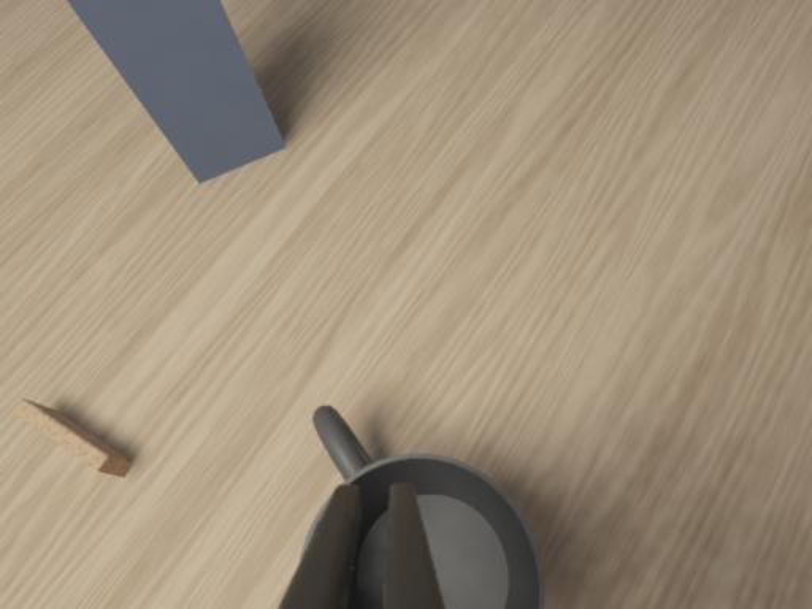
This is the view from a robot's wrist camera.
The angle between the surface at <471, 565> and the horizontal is 0°.
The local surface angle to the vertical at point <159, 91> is 0°.
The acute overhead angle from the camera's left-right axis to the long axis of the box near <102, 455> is 29°.
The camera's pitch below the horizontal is 65°.
